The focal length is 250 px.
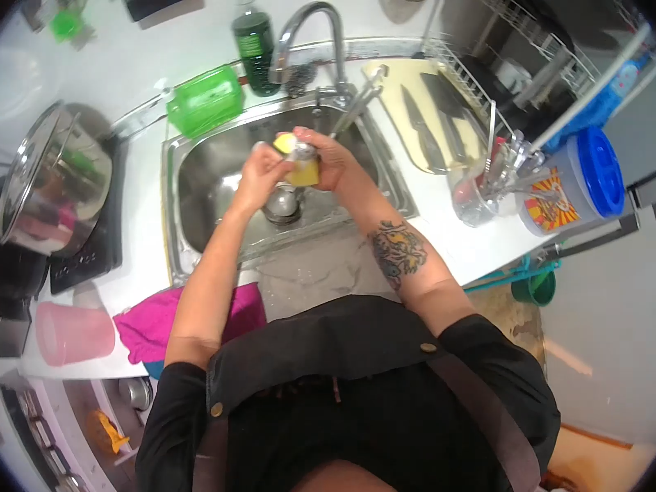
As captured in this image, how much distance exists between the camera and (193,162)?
0.49m

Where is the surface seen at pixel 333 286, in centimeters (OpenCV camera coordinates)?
(0.9, 6.4, 40.4)

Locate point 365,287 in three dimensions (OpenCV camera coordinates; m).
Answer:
(0.062, 0.068, 0.407)

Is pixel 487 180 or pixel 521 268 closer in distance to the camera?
pixel 487 180

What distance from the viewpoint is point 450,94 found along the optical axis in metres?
0.49

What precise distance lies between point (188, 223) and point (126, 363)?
0.36 m

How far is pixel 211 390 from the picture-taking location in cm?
19.7

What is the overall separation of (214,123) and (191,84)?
11.5 cm

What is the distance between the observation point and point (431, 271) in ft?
0.99

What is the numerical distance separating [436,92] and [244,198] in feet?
1.66

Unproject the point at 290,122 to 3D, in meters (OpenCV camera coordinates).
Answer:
(-0.088, -0.288, 0.535)

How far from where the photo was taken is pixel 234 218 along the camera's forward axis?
348 millimetres

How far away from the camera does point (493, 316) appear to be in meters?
1.32

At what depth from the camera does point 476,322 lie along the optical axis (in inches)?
8.64

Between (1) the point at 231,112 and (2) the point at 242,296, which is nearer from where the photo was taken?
(2) the point at 242,296

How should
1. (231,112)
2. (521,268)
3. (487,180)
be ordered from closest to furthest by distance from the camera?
(487,180) < (231,112) < (521,268)

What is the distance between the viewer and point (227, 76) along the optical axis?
0.44 meters

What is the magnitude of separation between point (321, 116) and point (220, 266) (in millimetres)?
399

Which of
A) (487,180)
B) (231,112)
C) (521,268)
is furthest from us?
(521,268)

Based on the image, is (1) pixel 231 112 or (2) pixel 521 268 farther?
(2) pixel 521 268

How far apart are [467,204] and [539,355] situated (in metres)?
1.70

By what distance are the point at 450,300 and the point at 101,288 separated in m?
0.66

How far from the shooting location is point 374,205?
1.114 ft
